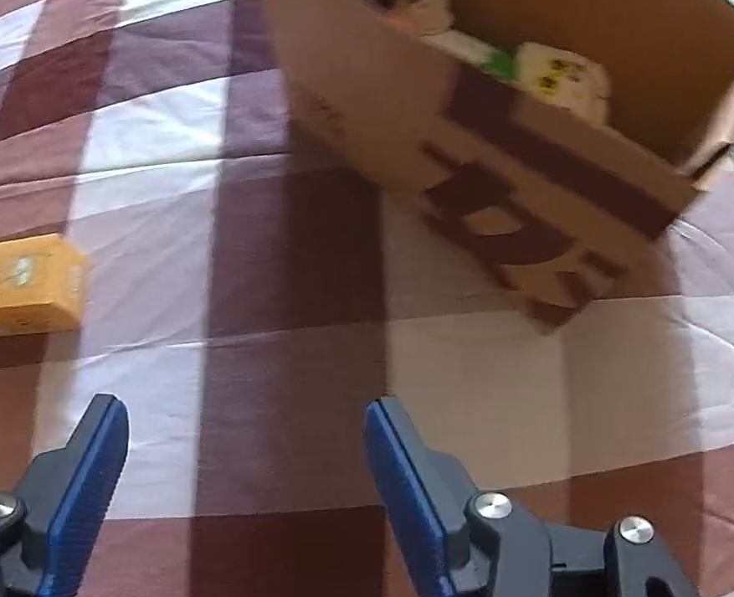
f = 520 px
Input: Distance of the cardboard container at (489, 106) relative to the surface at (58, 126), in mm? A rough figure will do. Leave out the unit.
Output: 335
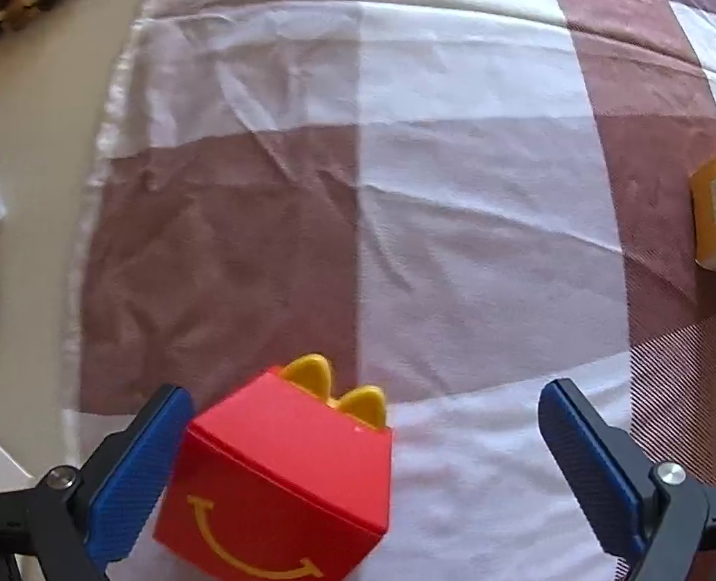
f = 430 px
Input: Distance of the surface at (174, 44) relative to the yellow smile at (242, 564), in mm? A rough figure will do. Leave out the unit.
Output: 203
